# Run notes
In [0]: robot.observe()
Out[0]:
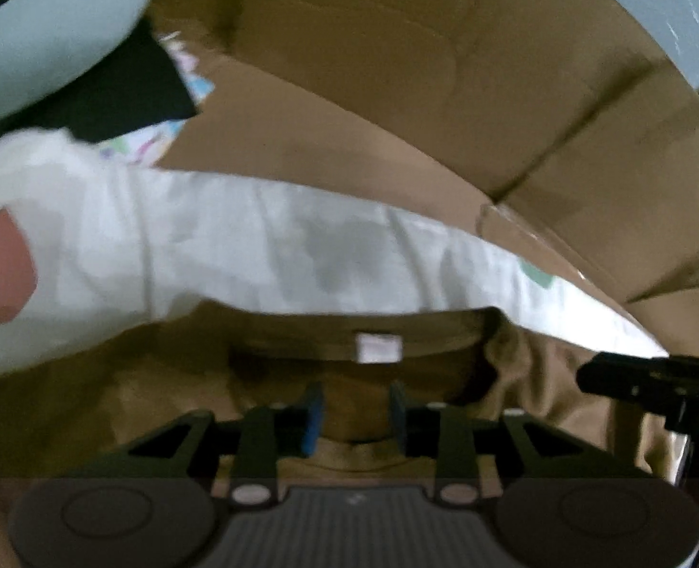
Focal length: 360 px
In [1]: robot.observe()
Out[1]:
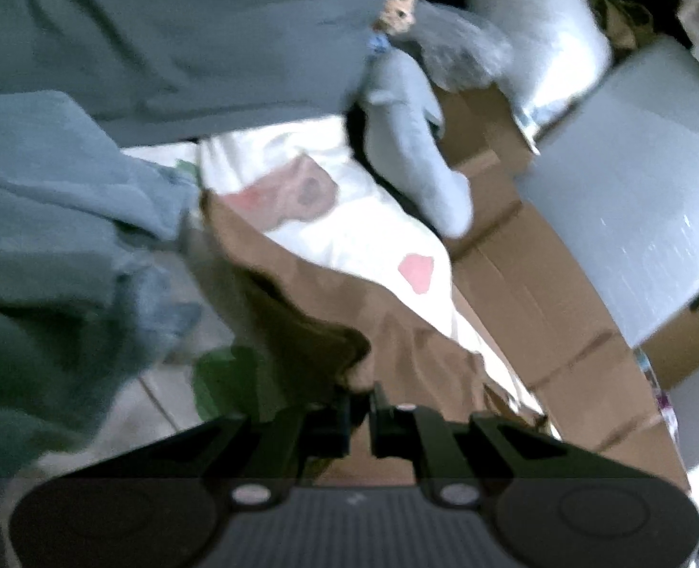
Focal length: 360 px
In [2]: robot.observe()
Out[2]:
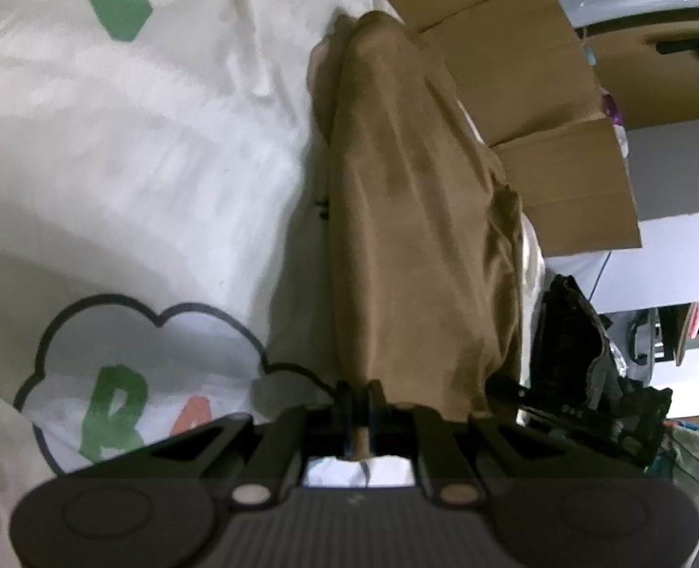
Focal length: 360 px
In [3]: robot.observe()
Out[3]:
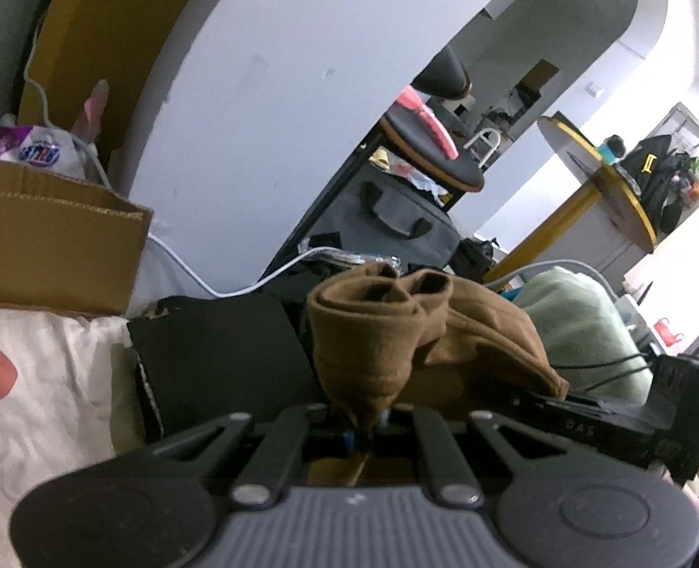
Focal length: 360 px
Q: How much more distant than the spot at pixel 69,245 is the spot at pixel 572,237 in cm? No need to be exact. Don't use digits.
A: one hundred eighty-nine centimetres
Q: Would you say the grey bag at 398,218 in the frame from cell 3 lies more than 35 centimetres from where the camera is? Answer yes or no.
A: yes
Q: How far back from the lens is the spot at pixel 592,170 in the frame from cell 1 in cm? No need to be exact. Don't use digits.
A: fifty-one centimetres
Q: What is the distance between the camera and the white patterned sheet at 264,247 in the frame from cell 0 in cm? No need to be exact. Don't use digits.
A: twenty-one centimetres
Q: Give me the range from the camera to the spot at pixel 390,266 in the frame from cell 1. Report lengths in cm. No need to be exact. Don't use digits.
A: thirty-nine centimetres
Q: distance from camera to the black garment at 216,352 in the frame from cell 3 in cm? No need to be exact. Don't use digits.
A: thirty-nine centimetres
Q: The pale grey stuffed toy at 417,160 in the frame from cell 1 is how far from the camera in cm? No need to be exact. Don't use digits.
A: forty-two centimetres
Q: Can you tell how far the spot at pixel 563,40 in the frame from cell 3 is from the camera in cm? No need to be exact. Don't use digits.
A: two hundred eleven centimetres
